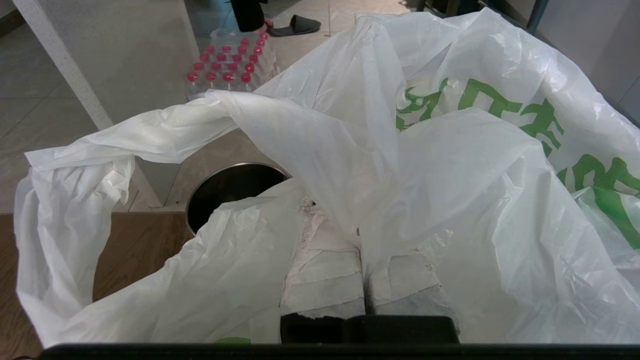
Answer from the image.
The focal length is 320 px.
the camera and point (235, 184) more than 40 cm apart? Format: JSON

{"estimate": true}

